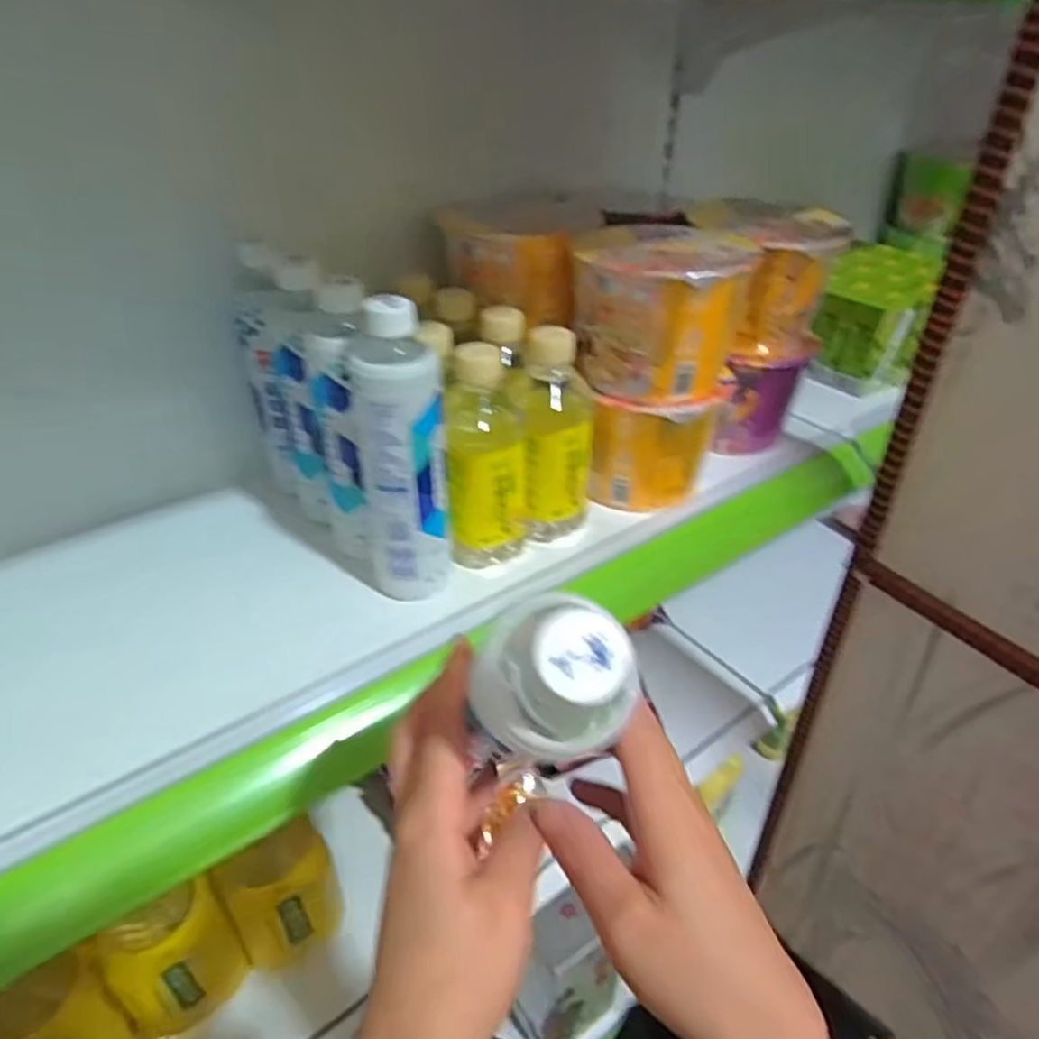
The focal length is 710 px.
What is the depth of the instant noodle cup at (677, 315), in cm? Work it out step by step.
Edge pixels: (572, 260), (759, 260)
True span: about 15.4 cm
Apparent span = 759 - 572 = 187 px
Depth = focal length * true span / apparent span = 710 * 15.4 / 187 = 58.5 cm
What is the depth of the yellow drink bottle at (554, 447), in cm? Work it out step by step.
Edge pixels: (547, 325), (566, 536)
True span: about 16.7 cm
Apparent span = sqrt((566 - 547)^2 + (536 - 325)^2) = 212 px
Depth = focal length * true span / apparent span = 710 * 16.7 / 212 = 55.9 cm
